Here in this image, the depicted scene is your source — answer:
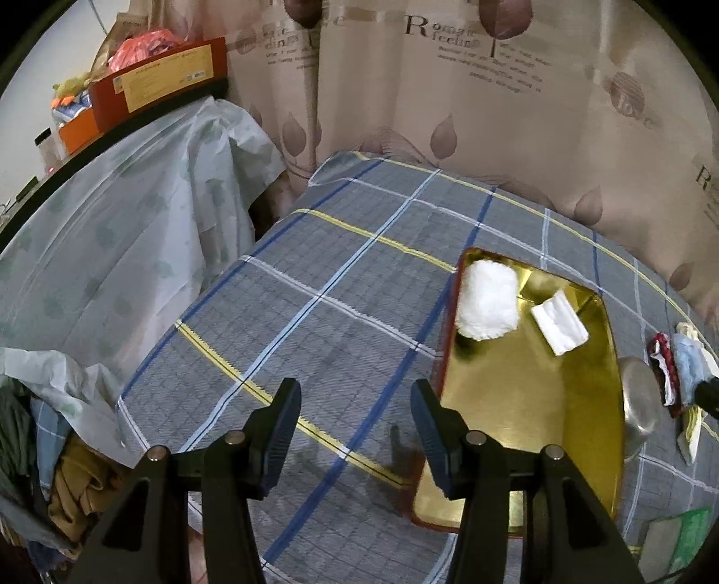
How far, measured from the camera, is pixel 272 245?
0.310 metres

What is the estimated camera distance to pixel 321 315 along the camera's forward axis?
0.252 meters

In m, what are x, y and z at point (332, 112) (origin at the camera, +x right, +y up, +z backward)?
(-0.038, 0.337, -0.382)

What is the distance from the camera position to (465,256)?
0.236 meters

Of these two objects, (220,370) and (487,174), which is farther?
(487,174)

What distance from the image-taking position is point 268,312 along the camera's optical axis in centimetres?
25.3

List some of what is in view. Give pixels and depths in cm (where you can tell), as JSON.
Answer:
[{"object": "golden tray", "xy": [530, 404], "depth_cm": 19.5}, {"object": "fluffy white cloth", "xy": [487, 301], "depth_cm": 21.2}, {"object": "beige curtain", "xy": [449, 112], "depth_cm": 35.3}, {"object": "folded white cloth", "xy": [560, 321], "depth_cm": 22.1}, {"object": "round silver bowl", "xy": [637, 406]}]

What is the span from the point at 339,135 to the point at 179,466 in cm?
52.0

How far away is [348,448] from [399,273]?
0.592 feet

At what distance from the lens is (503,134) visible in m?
0.329

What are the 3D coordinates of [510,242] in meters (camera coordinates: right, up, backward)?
(0.208, 0.090, -0.319)

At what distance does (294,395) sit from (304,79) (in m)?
0.473

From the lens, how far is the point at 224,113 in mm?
500

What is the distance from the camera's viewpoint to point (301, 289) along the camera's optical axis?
27.1 centimetres

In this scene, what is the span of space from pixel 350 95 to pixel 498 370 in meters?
0.462

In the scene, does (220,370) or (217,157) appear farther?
(217,157)

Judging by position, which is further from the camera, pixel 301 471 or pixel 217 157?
pixel 217 157

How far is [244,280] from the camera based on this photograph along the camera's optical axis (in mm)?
277
